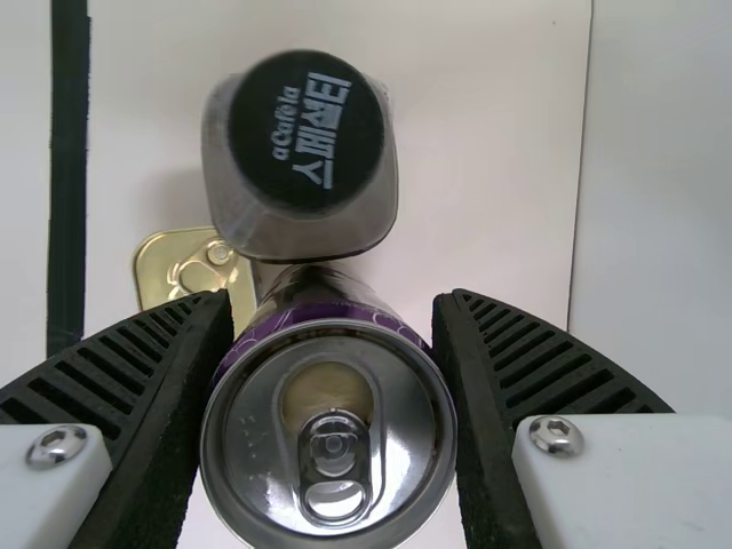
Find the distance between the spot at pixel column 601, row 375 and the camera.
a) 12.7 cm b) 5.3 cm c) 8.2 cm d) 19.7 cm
c
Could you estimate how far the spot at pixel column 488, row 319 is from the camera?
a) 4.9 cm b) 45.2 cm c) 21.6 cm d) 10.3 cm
d
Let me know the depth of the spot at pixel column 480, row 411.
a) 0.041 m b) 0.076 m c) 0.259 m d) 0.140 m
b
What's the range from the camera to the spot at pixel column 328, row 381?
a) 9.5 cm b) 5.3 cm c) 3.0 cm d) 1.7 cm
a
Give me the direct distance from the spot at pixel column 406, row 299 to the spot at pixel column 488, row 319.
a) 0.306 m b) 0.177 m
b
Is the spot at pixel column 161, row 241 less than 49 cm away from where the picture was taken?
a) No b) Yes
b
